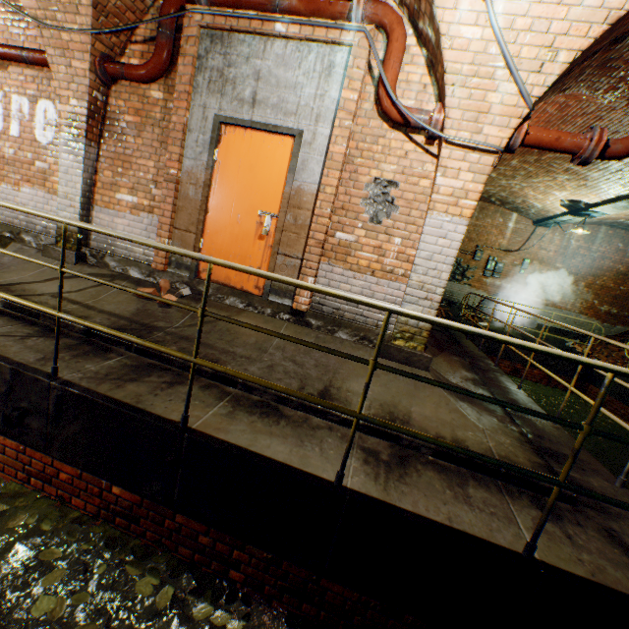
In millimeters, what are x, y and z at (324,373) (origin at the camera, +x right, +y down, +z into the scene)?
(120, 689, 3645)

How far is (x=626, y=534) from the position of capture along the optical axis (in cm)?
245

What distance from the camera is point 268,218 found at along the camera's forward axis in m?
4.22

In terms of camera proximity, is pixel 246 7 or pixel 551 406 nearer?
pixel 246 7

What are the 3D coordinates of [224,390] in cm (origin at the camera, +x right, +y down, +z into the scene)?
(-89, 75, 310)

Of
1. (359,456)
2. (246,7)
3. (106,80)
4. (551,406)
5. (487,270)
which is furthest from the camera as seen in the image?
(487,270)

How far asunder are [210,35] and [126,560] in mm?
5908

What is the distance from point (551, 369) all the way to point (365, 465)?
37.3 feet

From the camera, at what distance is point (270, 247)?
4.32 metres

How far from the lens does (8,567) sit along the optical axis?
319 centimetres

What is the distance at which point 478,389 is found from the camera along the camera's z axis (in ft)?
15.1

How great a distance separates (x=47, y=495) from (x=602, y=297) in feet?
54.3

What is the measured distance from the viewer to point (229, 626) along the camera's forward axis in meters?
2.28

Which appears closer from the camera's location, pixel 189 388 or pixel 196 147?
pixel 189 388

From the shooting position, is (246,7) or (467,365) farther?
(467,365)

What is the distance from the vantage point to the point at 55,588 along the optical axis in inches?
121

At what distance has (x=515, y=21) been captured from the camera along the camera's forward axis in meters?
2.83

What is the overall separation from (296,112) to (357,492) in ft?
13.8

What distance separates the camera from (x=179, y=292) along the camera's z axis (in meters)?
4.46

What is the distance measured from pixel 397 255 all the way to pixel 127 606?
4572mm

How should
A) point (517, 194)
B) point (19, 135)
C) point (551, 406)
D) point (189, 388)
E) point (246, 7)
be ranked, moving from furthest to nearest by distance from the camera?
1. point (551, 406)
2. point (517, 194)
3. point (19, 135)
4. point (246, 7)
5. point (189, 388)

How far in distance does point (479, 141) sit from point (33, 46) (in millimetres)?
6494

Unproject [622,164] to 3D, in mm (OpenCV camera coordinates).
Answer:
(6345, -3086, 6477)
